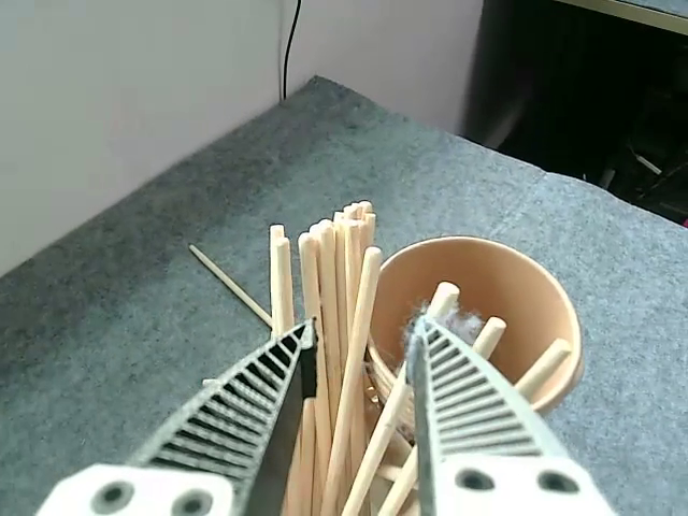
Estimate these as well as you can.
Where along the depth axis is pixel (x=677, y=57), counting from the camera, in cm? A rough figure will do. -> 114 cm
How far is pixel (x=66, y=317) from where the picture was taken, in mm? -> 384 mm
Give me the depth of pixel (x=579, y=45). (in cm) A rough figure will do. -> 123 cm
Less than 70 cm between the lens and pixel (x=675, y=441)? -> yes
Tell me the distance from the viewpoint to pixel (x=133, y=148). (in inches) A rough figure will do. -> 18 in
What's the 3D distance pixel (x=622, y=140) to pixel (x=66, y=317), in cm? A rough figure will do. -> 138 cm
